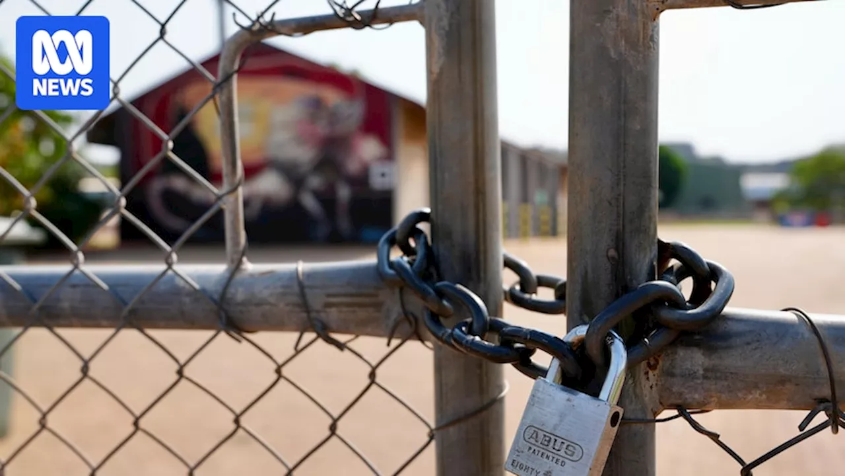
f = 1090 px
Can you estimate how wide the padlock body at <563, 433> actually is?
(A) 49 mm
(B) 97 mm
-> (A)
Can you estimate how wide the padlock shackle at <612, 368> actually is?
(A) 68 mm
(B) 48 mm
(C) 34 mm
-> (C)
